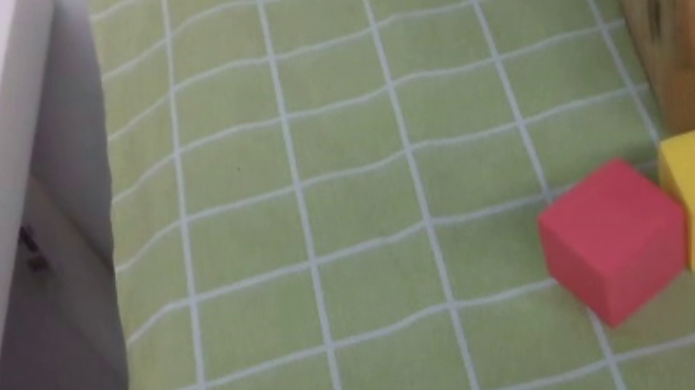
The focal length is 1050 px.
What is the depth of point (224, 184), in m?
0.469
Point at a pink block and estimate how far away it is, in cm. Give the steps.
Pixel: (613, 233)
Opposite edges: (564, 286), (664, 192)
Size in pixels = √((664 − 564)² + (286 − 192)²) = 137 px
Physical size ≈ 5.2 cm
Depth = focal length × physical size ÷ size in pixels = 1050 × 5.2 ÷ 137 = 39.9 cm
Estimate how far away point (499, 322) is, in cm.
40.3
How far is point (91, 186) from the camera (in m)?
0.726
